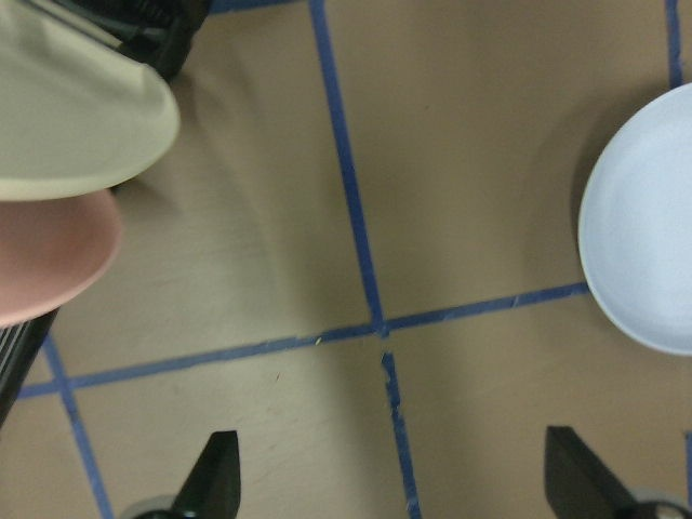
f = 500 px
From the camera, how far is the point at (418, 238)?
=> 0.371 metres.
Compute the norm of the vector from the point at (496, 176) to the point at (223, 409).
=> 0.270 metres.
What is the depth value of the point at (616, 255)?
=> 0.381 metres.
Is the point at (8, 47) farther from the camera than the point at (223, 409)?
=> No.
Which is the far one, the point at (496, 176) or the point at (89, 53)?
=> The point at (496, 176).
